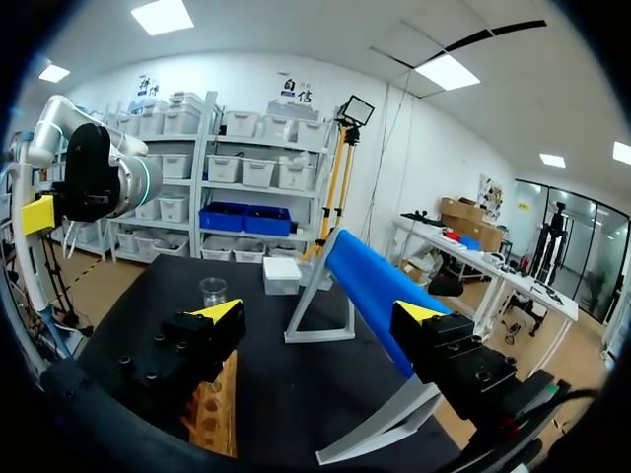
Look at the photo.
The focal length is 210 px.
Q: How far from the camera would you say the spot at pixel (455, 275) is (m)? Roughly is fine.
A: 2.6 metres
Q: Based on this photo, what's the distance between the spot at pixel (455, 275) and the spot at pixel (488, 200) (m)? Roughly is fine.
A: 2.0 metres
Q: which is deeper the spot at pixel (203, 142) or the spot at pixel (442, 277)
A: The spot at pixel (203, 142)
